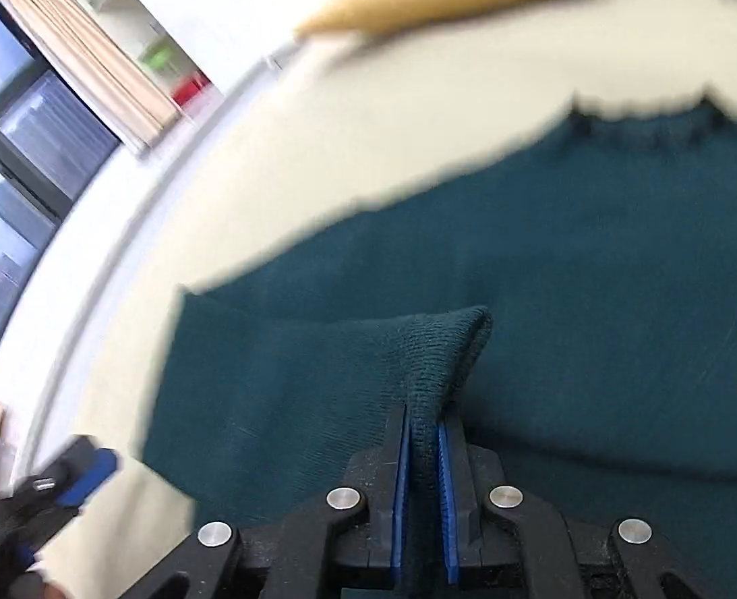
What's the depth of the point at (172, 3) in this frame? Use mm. 1395 millimeters
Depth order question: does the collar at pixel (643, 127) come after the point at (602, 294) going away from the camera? Yes
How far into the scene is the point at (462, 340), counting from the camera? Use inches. 4.9 inches
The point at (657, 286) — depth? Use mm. 119 millimeters
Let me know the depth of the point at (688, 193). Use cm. 12.7 centimeters
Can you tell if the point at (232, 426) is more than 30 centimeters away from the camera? No
